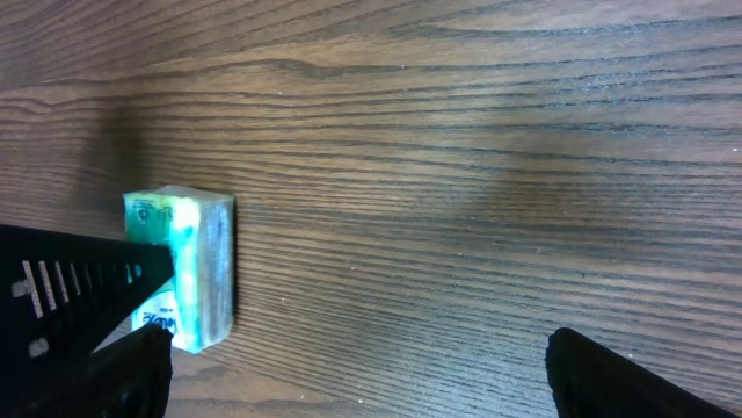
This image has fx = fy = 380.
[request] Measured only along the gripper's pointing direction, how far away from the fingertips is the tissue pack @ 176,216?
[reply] Approximately 8.6 cm
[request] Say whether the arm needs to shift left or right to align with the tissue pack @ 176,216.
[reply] Left
